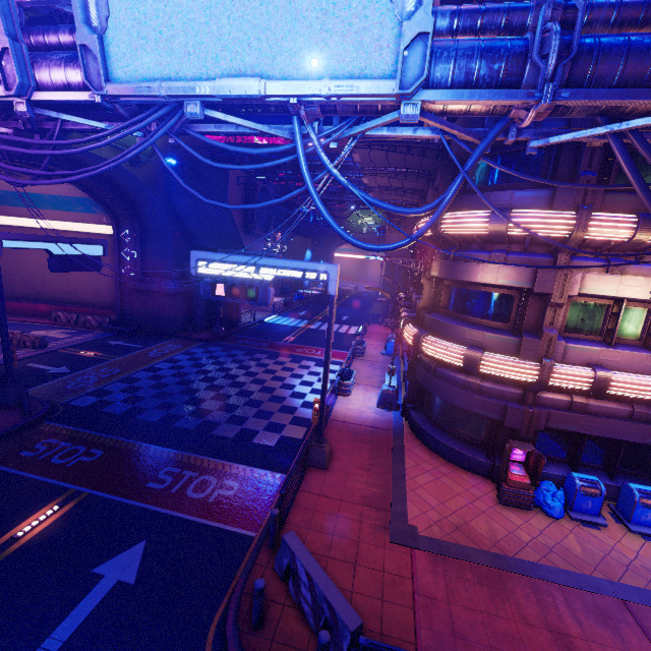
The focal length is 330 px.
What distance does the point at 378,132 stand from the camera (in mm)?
8641

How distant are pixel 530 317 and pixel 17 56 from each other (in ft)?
51.2

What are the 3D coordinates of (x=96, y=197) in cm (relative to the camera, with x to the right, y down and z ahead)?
(-1704, -949, 2419)

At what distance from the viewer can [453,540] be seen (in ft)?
30.0

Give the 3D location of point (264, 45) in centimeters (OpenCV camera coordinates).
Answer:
(-118, -548, 636)

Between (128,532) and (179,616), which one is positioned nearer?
(179,616)

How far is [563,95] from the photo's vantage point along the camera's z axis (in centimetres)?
613

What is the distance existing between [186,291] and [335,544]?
24.0 m

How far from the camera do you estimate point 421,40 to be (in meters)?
5.75

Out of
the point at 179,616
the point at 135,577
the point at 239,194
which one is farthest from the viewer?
the point at 239,194

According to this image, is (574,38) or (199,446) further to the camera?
(199,446)

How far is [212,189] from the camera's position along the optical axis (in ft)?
78.8

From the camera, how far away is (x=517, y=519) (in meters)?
10.2

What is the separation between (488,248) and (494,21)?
637cm

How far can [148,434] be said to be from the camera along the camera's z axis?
13148 mm

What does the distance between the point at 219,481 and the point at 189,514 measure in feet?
4.90

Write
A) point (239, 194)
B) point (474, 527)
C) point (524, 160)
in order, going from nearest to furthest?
point (474, 527) → point (524, 160) → point (239, 194)

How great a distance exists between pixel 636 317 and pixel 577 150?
5.80m

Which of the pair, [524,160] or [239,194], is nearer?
[524,160]

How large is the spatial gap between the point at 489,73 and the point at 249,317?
31961mm

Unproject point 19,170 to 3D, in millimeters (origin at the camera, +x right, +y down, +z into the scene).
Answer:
(-9156, -4646, 9750)

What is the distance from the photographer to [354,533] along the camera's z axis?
910 centimetres

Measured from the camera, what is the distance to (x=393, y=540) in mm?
8938
